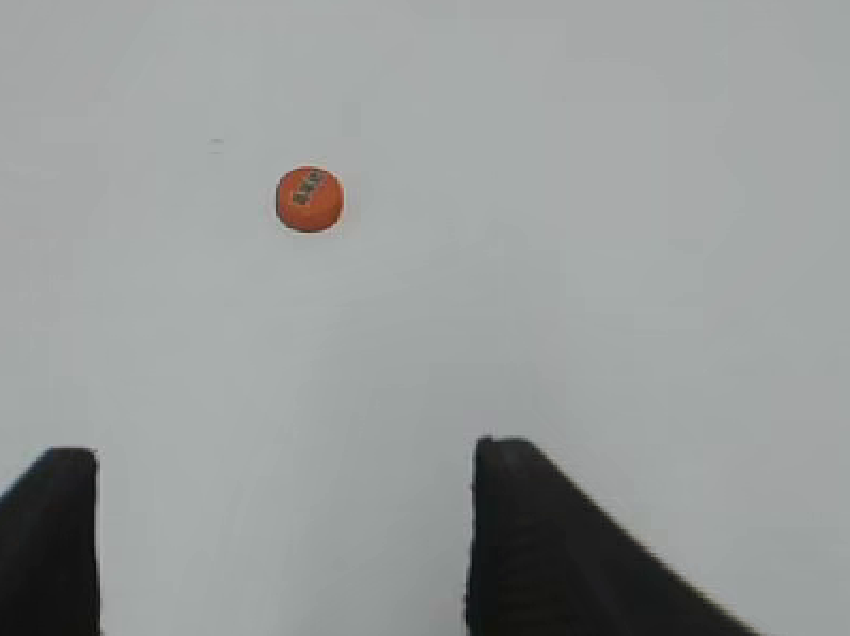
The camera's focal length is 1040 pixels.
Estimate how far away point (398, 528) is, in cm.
36.2
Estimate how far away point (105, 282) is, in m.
0.424
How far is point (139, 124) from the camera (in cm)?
47.5
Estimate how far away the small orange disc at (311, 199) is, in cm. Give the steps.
Real size: about 2.8 cm
Edge pixels: (276, 199), (342, 199)
Size in the image = 342 - 276 = 66 px
Distance from the camera = focal length * real size / size in the image = 1040 * 2.8 / 66 = 44.1 cm
